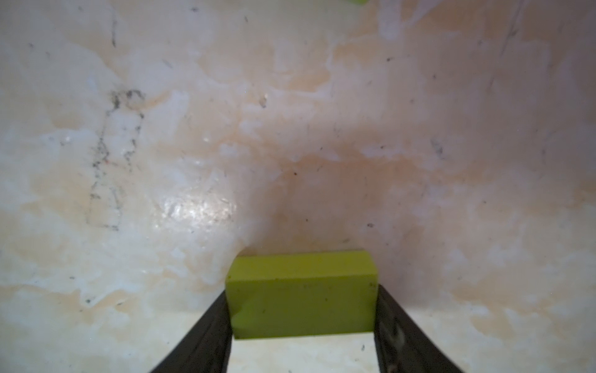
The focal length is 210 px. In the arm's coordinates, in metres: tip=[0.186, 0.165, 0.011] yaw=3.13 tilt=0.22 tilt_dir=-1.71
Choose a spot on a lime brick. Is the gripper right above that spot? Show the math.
Lime brick: pixel (295, 294)
Going straight down, the gripper lands at: (300, 302)
Gap right in the picture ≈ -0.003 m
Gap up in the picture ≈ 0.012 m
Picture right, in the arm's axes = (cos(yaw), sin(yaw)) = (cos(3.13), sin(3.13)) = (-1.000, 0.012)
Picture up, in the arm's axes = (-sin(yaw), cos(yaw)) = (-0.012, -1.000)
Move = gap right × picture right + gap up × picture up = -0.003 × (-1.000, 0.012) + 0.012 × (-0.012, -1.000) = (0.003, -0.012) m
New position = tip + move = (0.186, 0.165) + (0.003, -0.012) = (0.189, 0.153) m
Length of the move = √(0.003² + (-0.012)²) = 0.012 m
Lined up (within 0.02 m)? 0.012 < 0.02, so yes
